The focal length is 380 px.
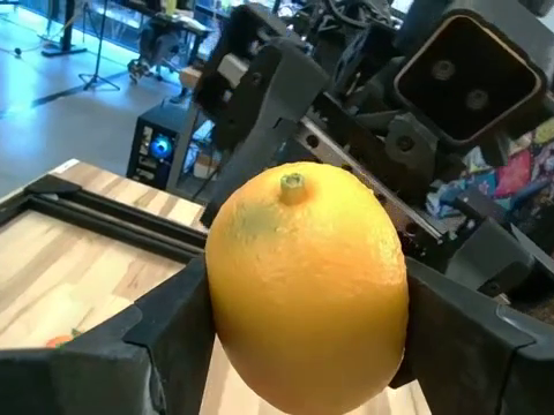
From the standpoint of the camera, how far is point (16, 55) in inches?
132.72

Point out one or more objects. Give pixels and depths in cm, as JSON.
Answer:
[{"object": "orange", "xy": [305, 287], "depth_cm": 7.9}]

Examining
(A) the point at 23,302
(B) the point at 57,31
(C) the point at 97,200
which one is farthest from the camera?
(B) the point at 57,31

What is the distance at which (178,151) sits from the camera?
6.483 feet

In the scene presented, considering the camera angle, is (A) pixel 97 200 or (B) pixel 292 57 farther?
(A) pixel 97 200

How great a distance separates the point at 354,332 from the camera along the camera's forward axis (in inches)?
3.17

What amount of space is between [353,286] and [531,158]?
10.402ft

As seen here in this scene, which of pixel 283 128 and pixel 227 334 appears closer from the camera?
pixel 227 334

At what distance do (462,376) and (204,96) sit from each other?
15.2 centimetres

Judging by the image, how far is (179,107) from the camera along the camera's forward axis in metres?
2.363

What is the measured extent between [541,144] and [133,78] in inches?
147.45

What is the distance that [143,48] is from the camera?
3.895 metres

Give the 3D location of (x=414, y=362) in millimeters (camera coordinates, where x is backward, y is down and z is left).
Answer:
(-95, 40, -35)

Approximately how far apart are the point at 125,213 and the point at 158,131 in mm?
1523

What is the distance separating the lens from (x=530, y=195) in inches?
99.65

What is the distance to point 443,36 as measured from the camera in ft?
0.461

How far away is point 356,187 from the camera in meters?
0.092

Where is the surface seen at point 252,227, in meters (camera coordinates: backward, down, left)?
(-0.085, 0.005, 0.006)
